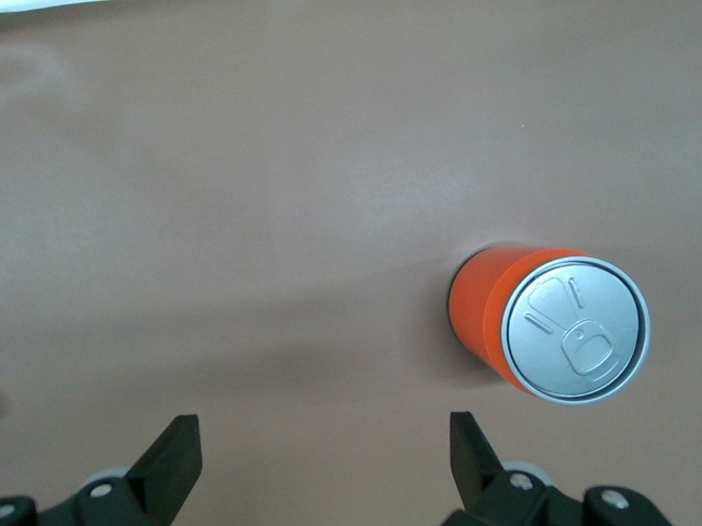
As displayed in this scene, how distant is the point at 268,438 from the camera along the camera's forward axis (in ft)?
2.168

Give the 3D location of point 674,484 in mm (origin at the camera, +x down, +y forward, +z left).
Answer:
(353, 674, -512)

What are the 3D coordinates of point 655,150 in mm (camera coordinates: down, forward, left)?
(-174, 641, -460)

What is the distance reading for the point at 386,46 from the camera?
62.7 centimetres

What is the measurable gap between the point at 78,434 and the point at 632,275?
89.7 cm

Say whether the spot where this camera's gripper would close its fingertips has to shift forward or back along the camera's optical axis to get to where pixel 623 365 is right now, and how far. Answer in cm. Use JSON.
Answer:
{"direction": "forward", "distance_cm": 30.4}

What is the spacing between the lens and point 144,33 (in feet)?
2.036

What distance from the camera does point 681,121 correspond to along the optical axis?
0.639m

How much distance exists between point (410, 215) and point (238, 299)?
0.291 metres

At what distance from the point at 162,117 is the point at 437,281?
0.479 m

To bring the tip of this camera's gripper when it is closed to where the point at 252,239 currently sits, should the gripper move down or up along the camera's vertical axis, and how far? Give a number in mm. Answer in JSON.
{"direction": "up", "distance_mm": 98}

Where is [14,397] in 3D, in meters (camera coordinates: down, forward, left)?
(0.205, 0.650, 0.524)

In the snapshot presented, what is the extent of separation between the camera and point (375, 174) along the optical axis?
2.095 ft

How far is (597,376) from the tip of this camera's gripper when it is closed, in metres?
0.418

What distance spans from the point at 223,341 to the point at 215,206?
206mm

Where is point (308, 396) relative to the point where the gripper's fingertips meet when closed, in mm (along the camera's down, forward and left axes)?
(144, 494, 59)

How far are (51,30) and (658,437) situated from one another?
3.673 ft

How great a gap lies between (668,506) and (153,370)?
84.6cm

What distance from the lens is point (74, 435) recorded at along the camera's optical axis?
65.5 cm

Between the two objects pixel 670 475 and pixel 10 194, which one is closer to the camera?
pixel 10 194

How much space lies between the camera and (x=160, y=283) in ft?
2.112

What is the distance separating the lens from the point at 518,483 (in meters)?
0.102

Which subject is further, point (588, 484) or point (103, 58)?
point (588, 484)

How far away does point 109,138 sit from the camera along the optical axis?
62.9cm
